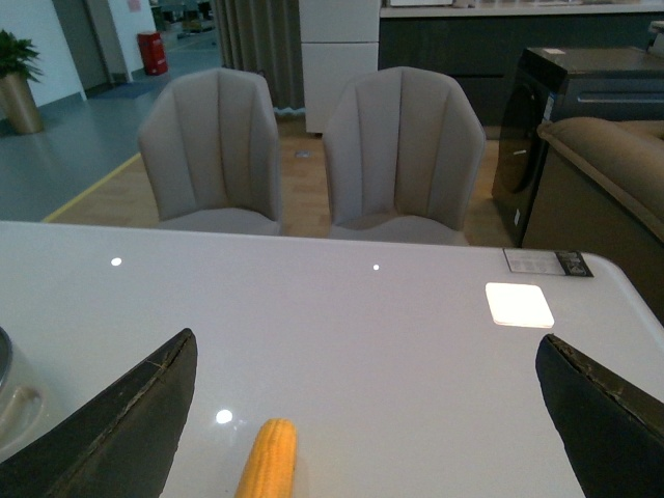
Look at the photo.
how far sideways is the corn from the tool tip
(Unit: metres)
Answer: left: 0.064
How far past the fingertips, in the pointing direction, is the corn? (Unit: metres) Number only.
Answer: 0.139
